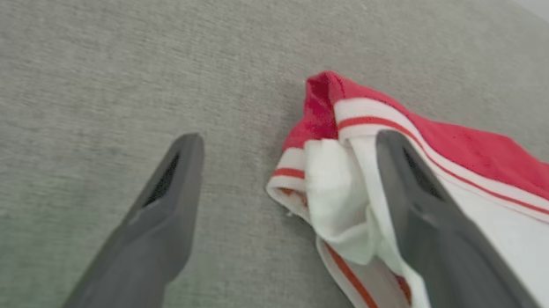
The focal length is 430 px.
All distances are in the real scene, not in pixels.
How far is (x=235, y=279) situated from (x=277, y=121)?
2.61 inches

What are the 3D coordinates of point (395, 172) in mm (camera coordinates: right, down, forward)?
(24, 4, 90)

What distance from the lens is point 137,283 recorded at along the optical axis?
7.2 centimetres

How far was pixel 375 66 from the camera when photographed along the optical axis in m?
0.24

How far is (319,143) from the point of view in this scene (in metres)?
0.15

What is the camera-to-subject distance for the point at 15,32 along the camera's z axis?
0.15 meters

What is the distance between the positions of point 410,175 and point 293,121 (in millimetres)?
110

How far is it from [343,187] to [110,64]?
3.85 inches

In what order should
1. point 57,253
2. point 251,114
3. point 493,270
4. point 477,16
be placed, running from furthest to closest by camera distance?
point 477,16, point 251,114, point 57,253, point 493,270

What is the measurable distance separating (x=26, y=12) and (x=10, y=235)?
0.266 ft

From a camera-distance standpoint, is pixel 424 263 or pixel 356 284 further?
pixel 356 284

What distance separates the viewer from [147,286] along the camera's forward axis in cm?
7.6

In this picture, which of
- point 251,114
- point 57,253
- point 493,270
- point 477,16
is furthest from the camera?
point 477,16

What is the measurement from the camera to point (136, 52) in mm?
173

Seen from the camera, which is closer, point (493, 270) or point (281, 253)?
point (493, 270)

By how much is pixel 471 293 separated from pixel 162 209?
0.05 meters

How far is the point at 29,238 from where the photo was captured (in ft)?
0.45

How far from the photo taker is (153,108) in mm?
168

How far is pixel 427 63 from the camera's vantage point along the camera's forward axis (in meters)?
0.27

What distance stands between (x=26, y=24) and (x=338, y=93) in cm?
12.1

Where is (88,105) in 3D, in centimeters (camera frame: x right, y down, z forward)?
(-6.5, -1.8, 15.7)

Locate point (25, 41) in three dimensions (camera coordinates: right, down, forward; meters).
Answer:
(-0.089, -0.040, 0.155)
